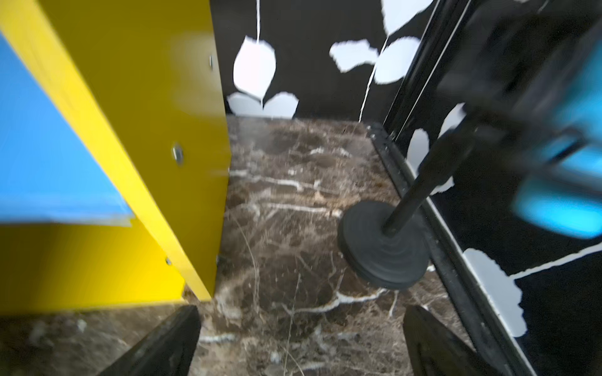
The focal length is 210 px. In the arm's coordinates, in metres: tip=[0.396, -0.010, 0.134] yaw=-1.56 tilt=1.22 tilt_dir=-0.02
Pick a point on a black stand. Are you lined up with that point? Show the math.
Black stand: at (383, 247)
Spot straight below the gripper: (286, 357)
Gap right in the image: about 0.104 m
Gap up in the image: about 0.095 m
Image right, in the arm's axes = (cos(yaw), sin(yaw)) = (cos(-1.56), sin(-1.56)) = (0.011, -1.000)
Image up, in the arm's axes = (-sin(yaw), cos(yaw)) = (1.000, 0.011)
Move = gap right * image right + gap up * image up = 0.104 * (0.011, -1.000) + 0.095 * (1.000, 0.011) = (0.096, -0.103) m
Target = tip + move = (0.396, -0.010) + (0.096, -0.103) = (0.492, -0.113) m
Length of the move = sqrt(0.096^2 + (-0.103)^2) = 0.141 m
Lined up (within 0.02 m)? 0.141 >= 0.02, so no
